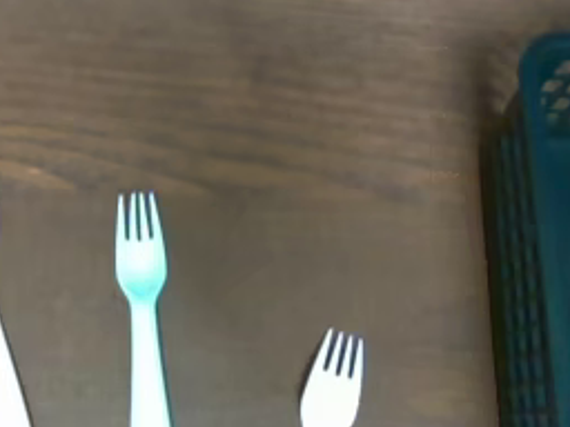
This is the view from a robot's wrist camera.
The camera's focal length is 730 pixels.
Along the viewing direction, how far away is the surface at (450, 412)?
I'd estimate 36.9 centimetres.
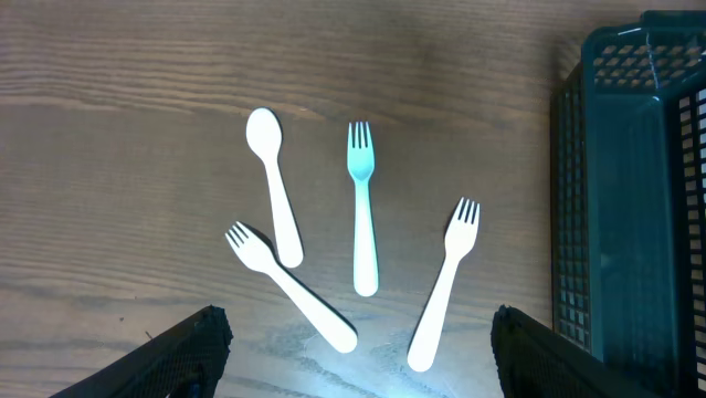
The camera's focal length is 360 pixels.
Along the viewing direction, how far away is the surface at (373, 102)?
I'd estimate 35.4 centimetres.
